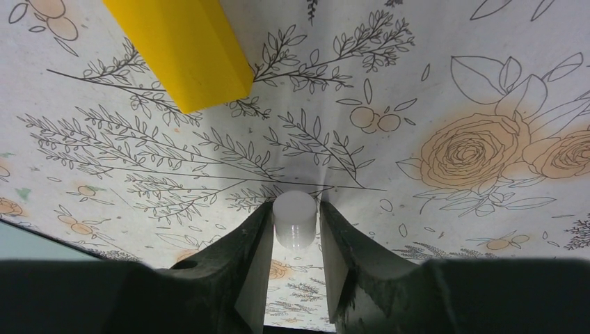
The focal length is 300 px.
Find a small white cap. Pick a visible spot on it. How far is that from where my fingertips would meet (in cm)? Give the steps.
Where the fingertips would meet: pixel (296, 207), depth ~ 14.9 cm
Small white cap: pixel (293, 207), depth ~ 13.3 cm
Ahead = object depth - fingertip depth = 13.3 - 14.9 = -1.6 cm
Right of the fingertips ~ -0.1 cm
Down from the fingertips ~ -0.2 cm
Distance = sqrt(ahead**2 + right**2 + down**2) = sqrt((-1.6)**2 + (-0.1)**2 + (-0.2)**2) = 1.6 cm
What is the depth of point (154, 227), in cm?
17.2
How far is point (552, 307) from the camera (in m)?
0.030
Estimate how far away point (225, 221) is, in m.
0.163
